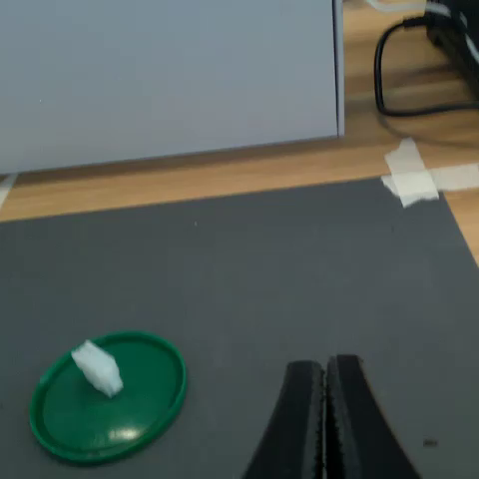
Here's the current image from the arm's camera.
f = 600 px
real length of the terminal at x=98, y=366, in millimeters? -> 35mm.
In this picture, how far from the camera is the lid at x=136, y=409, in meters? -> 0.343m.
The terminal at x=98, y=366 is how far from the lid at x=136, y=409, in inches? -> 1.3in.
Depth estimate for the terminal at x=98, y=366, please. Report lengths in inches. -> 13.7in.
